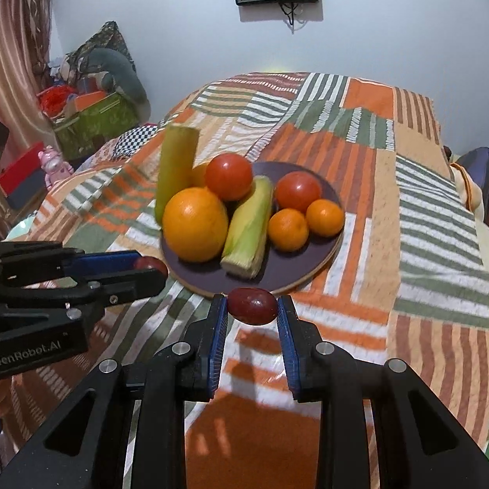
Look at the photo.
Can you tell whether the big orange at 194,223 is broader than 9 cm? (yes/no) No
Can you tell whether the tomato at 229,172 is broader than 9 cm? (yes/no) No
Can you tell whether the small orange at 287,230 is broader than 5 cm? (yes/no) No
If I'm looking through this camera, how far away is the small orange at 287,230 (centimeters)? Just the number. 20.4
